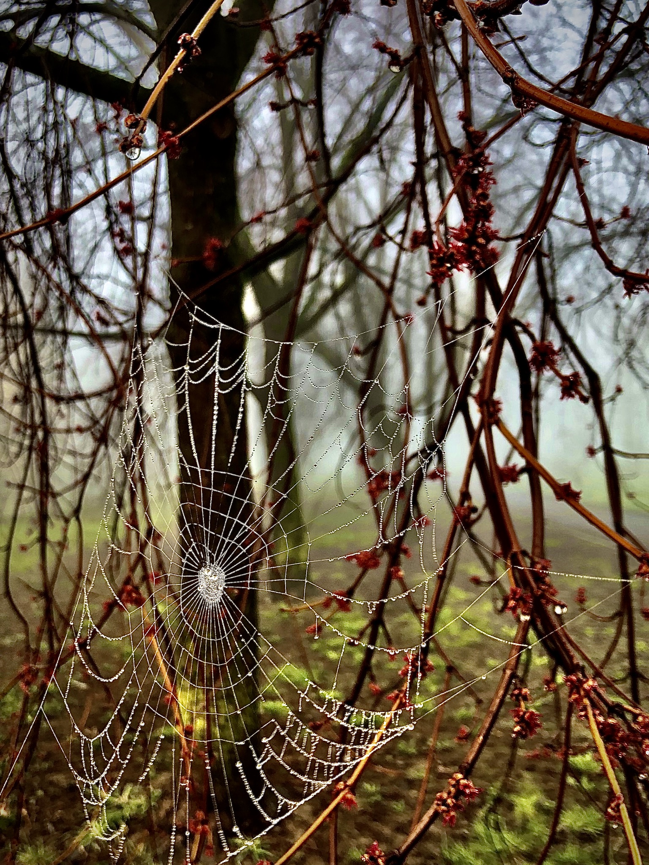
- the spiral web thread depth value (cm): 58.0
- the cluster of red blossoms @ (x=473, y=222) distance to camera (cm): 45.8
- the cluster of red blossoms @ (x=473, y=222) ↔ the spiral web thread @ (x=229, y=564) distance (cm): 24.3
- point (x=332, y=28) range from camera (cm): 55.1
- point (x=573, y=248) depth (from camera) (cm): 44.6
